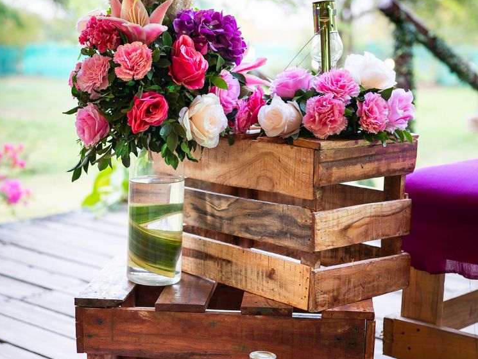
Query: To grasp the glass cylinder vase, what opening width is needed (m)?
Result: 0.09
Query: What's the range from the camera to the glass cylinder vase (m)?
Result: 2.11
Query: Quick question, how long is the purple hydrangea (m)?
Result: 0.12
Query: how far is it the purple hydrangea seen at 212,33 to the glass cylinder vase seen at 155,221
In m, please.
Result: 0.32
